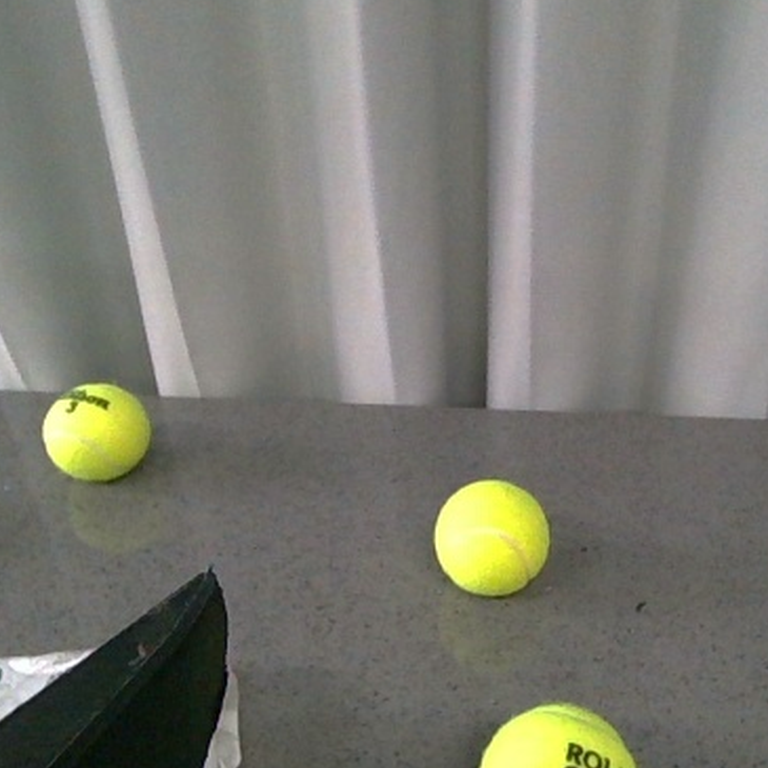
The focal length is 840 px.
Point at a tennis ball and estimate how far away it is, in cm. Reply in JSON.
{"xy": [489, 524], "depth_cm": 47.3}
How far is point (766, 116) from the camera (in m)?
0.57
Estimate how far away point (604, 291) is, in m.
0.67
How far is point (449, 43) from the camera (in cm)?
58.1
